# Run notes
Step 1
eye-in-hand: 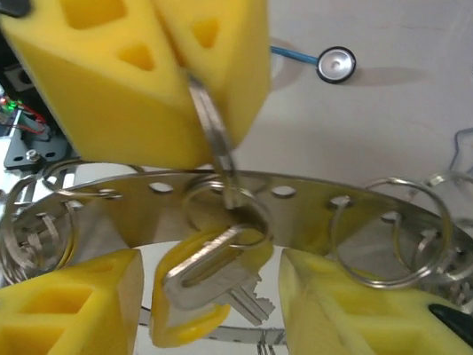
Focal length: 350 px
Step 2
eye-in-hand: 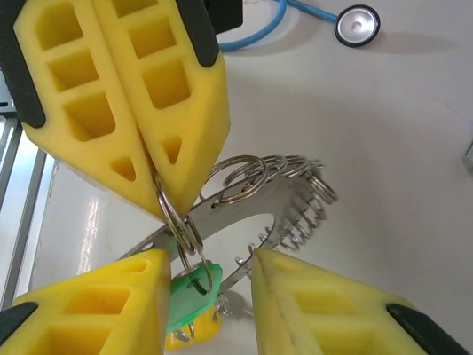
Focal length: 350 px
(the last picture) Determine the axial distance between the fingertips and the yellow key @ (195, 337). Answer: The forward offset of the yellow key @ (195, 337) from the gripper's fingertips along the tool axis is 8.1cm.
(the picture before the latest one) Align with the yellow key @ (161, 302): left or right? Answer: The lateral correction needed for the yellow key @ (161, 302) is to the left.
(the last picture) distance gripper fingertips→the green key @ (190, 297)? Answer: The green key @ (190, 297) lies roughly 1.5cm from the fingertips.
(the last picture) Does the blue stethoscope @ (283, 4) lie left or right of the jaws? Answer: With respect to the fingers, the blue stethoscope @ (283, 4) is located on the right.
